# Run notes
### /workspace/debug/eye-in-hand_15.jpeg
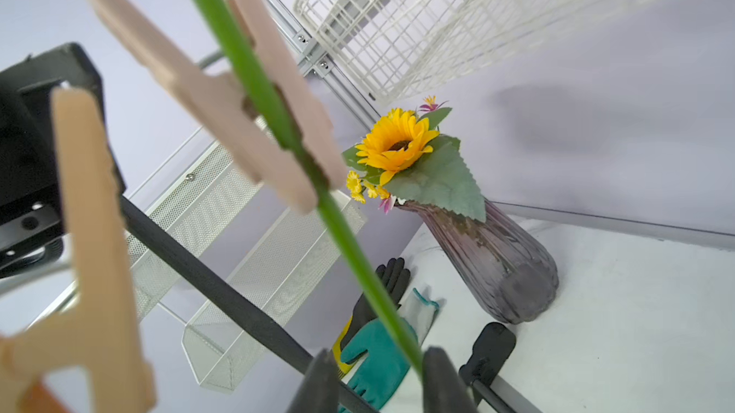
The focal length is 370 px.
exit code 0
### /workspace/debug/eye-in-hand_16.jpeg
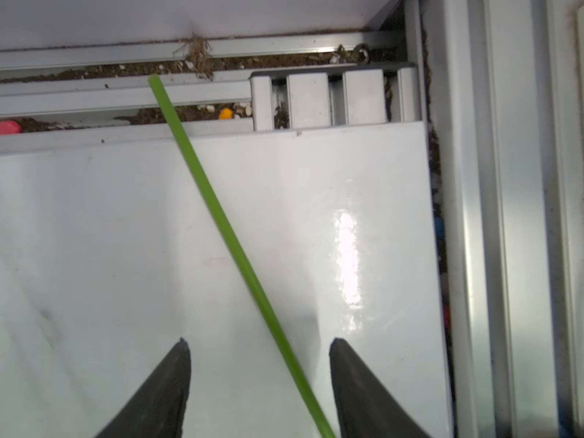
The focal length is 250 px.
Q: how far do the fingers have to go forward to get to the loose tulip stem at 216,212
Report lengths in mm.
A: The axial distance from the jaws to the loose tulip stem at 216,212 is 33 millimetres.
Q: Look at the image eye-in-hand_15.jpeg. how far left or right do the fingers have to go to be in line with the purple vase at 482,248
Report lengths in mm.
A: Lining my fingers up with the purple vase at 482,248 takes a sideways move of 115 millimetres to the right.
